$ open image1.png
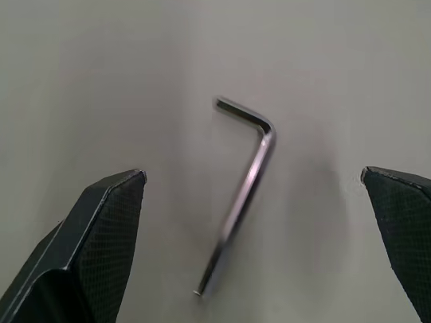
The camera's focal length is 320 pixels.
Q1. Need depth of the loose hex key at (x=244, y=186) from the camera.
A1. The range from the camera to the loose hex key at (x=244, y=186) is 11.5 cm.

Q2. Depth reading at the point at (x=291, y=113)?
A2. Along the camera's viewing axis, the point at (x=291, y=113) is 12.4 cm out.

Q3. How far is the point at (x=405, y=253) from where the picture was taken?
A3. From where the picture was taken, the point at (x=405, y=253) is about 7.8 cm away.

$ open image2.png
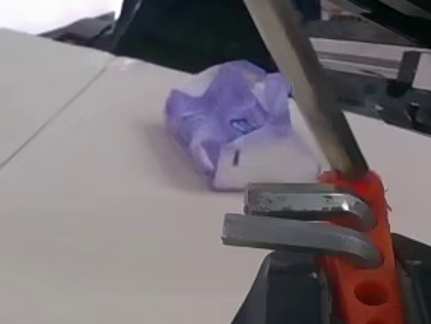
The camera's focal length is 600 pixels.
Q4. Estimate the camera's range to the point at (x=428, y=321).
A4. The depth of the point at (x=428, y=321) is 6.6 cm.

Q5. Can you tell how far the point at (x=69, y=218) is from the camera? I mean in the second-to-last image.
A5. The distance between the lens and the point at (x=69, y=218) is 6.6 cm.

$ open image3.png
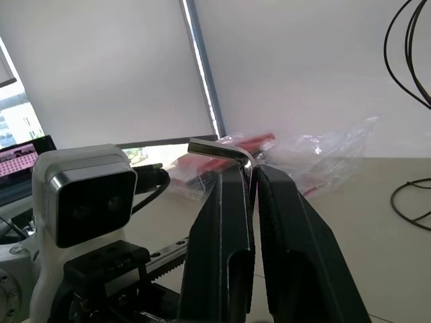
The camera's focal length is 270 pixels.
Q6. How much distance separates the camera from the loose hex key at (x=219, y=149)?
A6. The depth of the loose hex key at (x=219, y=149) is 10.6 cm.

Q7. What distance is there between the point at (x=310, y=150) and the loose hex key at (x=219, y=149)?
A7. Measured point to point, the point at (x=310, y=150) and the loose hex key at (x=219, y=149) are 50.1 cm apart.

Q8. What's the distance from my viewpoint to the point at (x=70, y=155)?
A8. The distance from the camera to the point at (x=70, y=155) is 13.0 cm.

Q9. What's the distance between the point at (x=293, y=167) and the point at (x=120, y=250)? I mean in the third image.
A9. Going straight from the point at (x=293, y=167) to the point at (x=120, y=250) covers 44.7 cm.

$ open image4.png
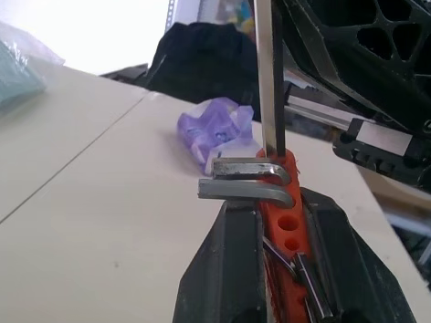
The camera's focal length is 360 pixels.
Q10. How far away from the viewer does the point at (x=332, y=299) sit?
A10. The camera sees the point at (x=332, y=299) at a depth of 5.9 cm.

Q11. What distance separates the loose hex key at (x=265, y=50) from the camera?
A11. In camera coordinates, the loose hex key at (x=265, y=50) has a depth of 7.6 cm.

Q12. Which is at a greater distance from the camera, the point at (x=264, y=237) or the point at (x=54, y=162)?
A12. Looking at the point at (x=264, y=237) and the point at (x=54, y=162), the one further back is the point at (x=54, y=162).

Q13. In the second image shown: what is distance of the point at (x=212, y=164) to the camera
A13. Seen from the camera, the point at (x=212, y=164) lies at a depth of 43.0 cm.

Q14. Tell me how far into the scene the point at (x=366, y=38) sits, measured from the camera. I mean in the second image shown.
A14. The point at (x=366, y=38) is at a depth of 11.7 cm.

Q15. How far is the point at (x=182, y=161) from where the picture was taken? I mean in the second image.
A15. The z-distance from the camera to the point at (x=182, y=161) is 46.7 cm.

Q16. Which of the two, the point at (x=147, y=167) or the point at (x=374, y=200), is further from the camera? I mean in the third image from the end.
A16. Between the point at (x=147, y=167) and the point at (x=374, y=200), the object deeper in the scene is the point at (x=147, y=167).

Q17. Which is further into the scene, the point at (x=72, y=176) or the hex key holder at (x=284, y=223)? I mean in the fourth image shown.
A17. Measured from the camera, the farther of the point at (x=72, y=176) and the hex key holder at (x=284, y=223) is the point at (x=72, y=176).

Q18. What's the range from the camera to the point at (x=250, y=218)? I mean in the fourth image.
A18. The point at (x=250, y=218) appears at a camera distance of 7.4 cm.

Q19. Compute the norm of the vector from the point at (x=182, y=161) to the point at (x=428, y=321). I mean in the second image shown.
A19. A string stretched from the point at (x=182, y=161) to the point at (x=428, y=321) would measure 40.4 cm.

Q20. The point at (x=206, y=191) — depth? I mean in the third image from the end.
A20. Measured from the camera, the point at (x=206, y=191) is 42.9 cm away.

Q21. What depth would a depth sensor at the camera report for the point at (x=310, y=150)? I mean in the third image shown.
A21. The range from the camera to the point at (x=310, y=150) is 56.4 cm.

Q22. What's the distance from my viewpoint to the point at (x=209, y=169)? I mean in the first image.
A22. The point at (x=209, y=169) has a depth from the camera of 11.6 cm.

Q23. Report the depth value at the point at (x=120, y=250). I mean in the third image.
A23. The z-distance from the camera to the point at (x=120, y=250) is 14.6 cm.

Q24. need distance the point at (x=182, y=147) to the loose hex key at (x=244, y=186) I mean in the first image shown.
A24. The vector from the point at (x=182, y=147) to the loose hex key at (x=244, y=186) has a length of 2.7 cm.

